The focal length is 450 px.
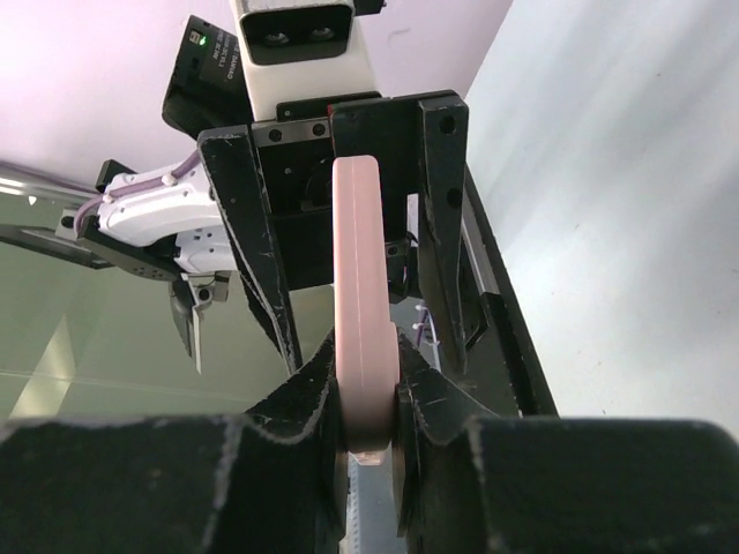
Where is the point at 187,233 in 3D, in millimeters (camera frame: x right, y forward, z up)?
(-210, 505, 52)

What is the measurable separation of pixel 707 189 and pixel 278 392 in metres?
0.300

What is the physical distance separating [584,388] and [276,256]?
0.262m

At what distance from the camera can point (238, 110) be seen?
9.98 inches

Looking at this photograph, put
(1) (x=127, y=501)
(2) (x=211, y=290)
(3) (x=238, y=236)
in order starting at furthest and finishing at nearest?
1. (2) (x=211, y=290)
2. (3) (x=238, y=236)
3. (1) (x=127, y=501)

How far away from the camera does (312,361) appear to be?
0.106m

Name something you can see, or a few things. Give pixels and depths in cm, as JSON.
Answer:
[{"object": "pink case", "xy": [365, 289], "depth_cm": 10.3}]

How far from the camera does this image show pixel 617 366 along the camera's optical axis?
31.4 cm

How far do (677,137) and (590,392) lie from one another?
0.188 metres

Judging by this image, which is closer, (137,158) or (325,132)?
(325,132)

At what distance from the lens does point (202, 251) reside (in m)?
0.504

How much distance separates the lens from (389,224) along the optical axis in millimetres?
250

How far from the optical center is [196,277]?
0.935 metres

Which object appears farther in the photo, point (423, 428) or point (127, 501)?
point (423, 428)

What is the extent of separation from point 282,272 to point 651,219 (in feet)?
0.851

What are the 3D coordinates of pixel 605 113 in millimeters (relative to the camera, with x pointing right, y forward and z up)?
(192, 372, 138)

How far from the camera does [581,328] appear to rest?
354 mm

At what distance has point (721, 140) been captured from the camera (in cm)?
27.1
